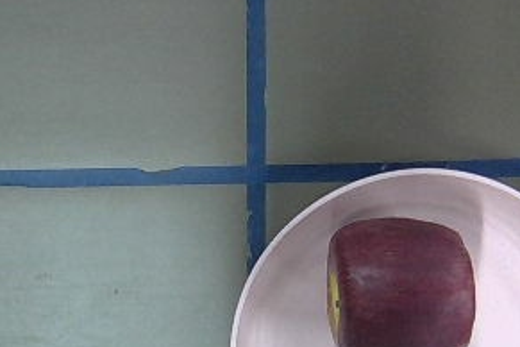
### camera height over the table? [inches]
Around 17.8 inches.

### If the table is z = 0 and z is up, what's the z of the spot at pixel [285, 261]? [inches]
Around 0.6 inches.

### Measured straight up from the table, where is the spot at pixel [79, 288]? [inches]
Around 0.0 inches.

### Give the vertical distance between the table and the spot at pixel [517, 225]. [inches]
Around 0.7 inches.

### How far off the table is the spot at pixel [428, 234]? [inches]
Around 2.4 inches.

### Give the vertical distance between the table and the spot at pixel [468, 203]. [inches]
Around 0.6 inches.

